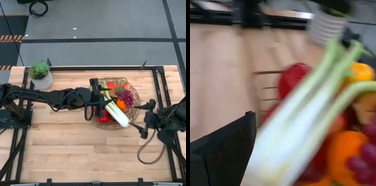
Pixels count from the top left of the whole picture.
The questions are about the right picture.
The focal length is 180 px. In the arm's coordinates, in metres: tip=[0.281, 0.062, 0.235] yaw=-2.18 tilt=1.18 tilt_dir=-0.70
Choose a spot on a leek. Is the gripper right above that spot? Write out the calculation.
Leek: at (305, 115)
Where the gripper would land: (296, 170)
Offset right in the picture ≈ 0.005 m
Offset up in the picture ≈ 0.055 m
Picture right, in the arm's axes = (cos(yaw), sin(yaw)) = (cos(-2.18), sin(-2.18)) = (-0.572, -0.820)
Picture up, in the arm's axes = (-sin(yaw), cos(yaw)) = (0.820, -0.572)
Move = offset right × picture right + offset up × picture up = 0.005 × (-0.572, -0.820) + 0.055 × (0.820, -0.572) = (0.042, -0.036) m
Target = tip + move = (0.281, 0.062) + (0.042, -0.036) = (0.323, 0.026) m
Length of the move = √(0.042² + (-0.036)²) = 0.055 m
Lined up (within 0.02 m)? 0.055 ≥ 0.02, so no
